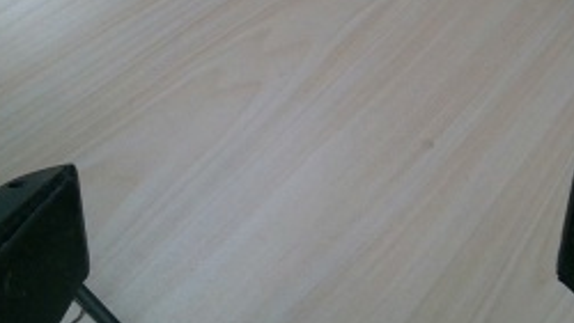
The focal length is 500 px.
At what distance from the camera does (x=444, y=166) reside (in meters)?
0.251

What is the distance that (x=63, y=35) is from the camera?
25.6 cm

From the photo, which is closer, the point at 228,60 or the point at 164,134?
the point at 164,134

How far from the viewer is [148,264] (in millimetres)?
210

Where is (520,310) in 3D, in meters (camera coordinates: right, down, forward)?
(0.102, 0.065, 0.222)

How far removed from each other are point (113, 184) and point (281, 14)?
135 mm

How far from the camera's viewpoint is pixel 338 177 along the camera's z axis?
241 mm

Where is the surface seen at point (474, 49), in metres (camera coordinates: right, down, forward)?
(0.108, -0.066, 0.290)

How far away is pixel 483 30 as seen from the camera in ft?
0.978

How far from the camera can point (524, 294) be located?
0.226 metres

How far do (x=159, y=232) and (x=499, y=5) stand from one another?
24.6 cm

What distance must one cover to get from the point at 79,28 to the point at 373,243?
0.188 metres

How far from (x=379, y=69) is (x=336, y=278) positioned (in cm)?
11.9

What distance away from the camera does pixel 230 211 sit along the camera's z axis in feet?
0.739

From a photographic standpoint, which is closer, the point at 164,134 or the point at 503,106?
the point at 164,134

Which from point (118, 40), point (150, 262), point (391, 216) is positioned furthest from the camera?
point (118, 40)

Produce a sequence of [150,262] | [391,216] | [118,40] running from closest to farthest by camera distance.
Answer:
[150,262], [391,216], [118,40]

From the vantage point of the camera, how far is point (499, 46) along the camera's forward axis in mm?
293

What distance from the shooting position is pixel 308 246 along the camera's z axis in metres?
0.223

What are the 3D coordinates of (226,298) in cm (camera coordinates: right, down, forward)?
(-2.5, 5.7, 20.8)

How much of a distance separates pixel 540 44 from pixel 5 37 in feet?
0.990

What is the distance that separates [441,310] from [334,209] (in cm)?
6.3

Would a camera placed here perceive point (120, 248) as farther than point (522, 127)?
No
